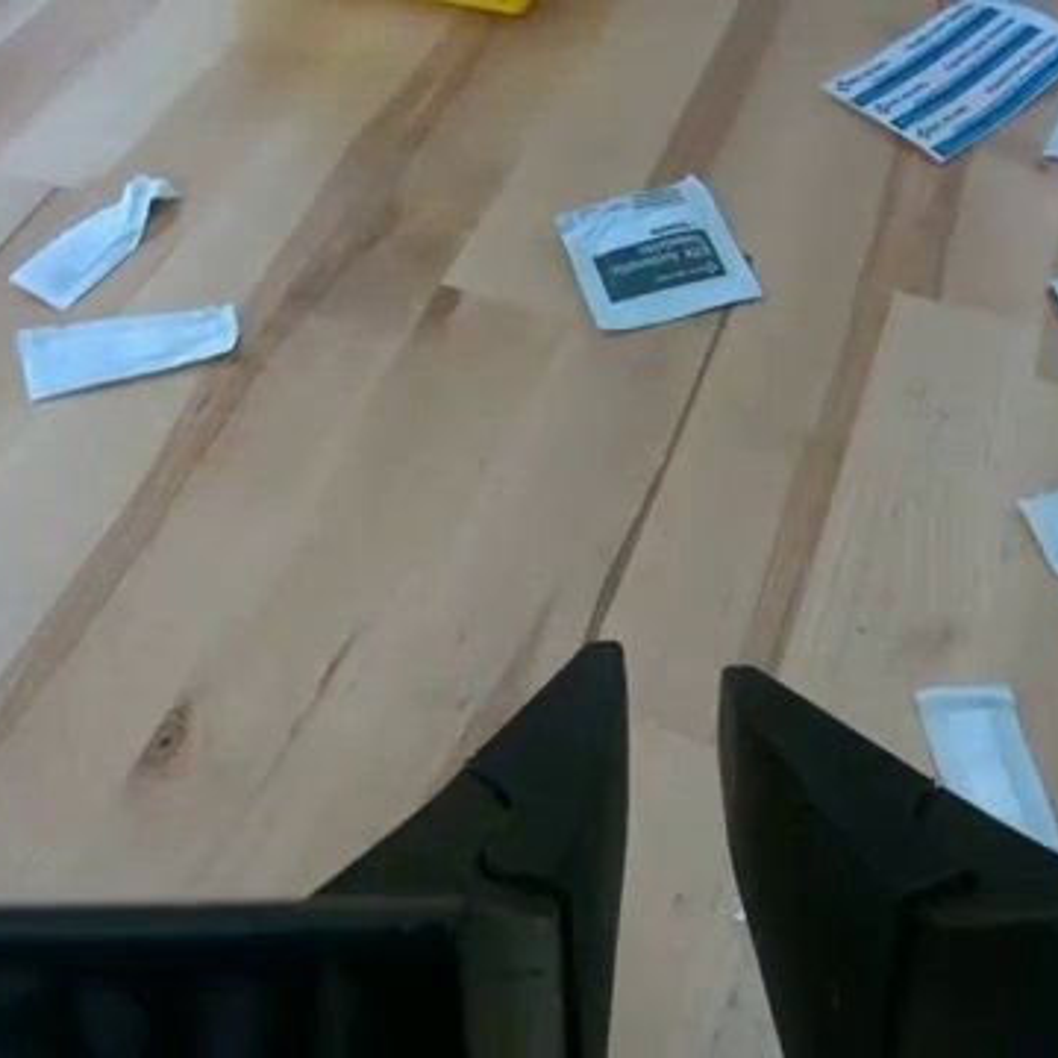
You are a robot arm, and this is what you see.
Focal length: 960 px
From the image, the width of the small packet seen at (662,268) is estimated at 5.2 centimeters.
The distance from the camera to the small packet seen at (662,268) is 29.0 centimeters.
